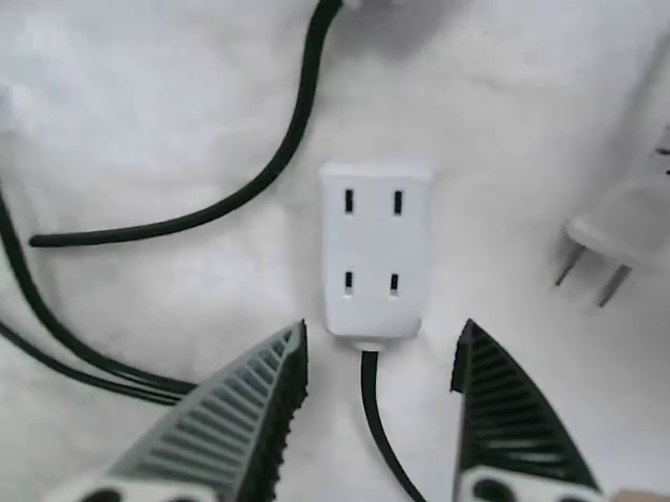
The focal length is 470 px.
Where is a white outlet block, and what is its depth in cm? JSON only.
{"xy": [375, 246], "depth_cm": 12.1}
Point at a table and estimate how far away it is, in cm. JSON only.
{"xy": [126, 115], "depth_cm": 13.8}
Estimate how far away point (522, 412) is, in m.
0.091
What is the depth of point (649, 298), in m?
0.138
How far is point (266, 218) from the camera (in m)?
0.143
